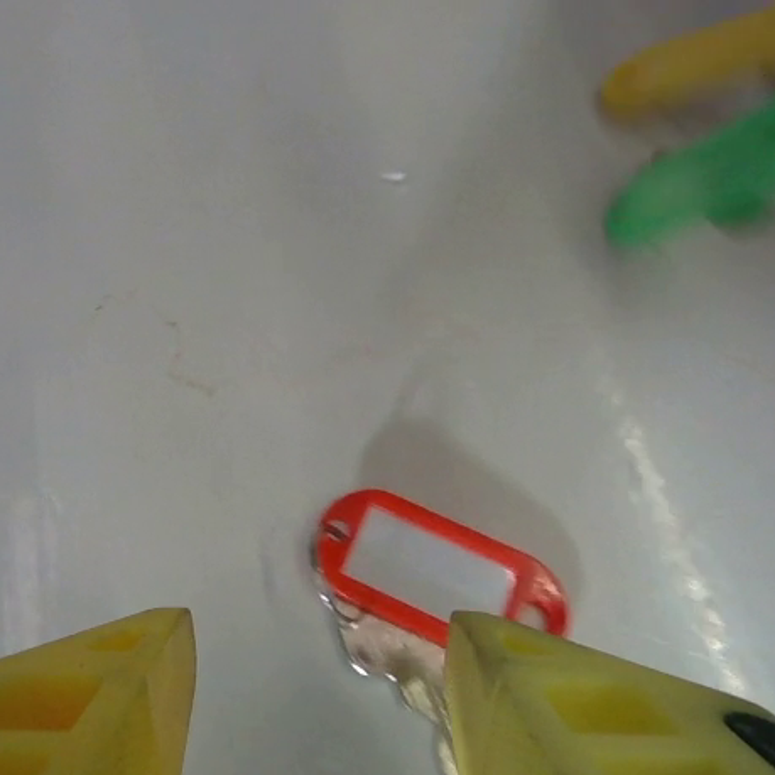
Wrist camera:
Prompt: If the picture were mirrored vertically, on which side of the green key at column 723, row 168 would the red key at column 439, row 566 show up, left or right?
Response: left

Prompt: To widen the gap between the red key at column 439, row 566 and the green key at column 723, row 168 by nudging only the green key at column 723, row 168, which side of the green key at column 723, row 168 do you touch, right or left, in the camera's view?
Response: left

